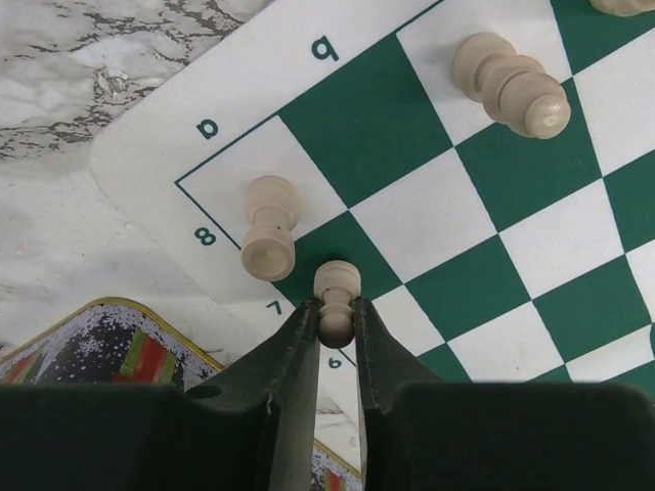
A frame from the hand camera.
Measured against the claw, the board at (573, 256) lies right.
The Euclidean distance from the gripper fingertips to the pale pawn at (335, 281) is 0.4 inches.
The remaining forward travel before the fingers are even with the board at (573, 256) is 0.7 inches.
